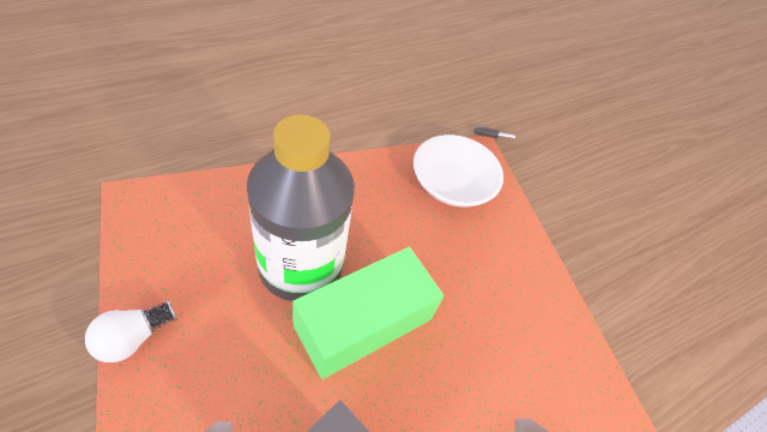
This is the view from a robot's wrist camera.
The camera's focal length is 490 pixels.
**if the hand moves 30 centimetres straight ahead, does it still fall short of the bulb
Answer in JSON.**
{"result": false}

**if the hand moves 30 centimetres straight ahead, does it still fall short of the bottle
Answer in JSON.**
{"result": false}

**if the hand moves 28 centimetres straight ahead, does it still fall short of the block at x=364, y=311
Answer in JSON.**
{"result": false}

**if the hand moves 50 centimetres straight ahead, does it still fall short of the bowl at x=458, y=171
Answer in JSON.**
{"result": false}

**if the hand moves 60 centimetres straight ahead, does it still fall short of the spot at pixel x=500, y=276
Answer in JSON.**
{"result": false}

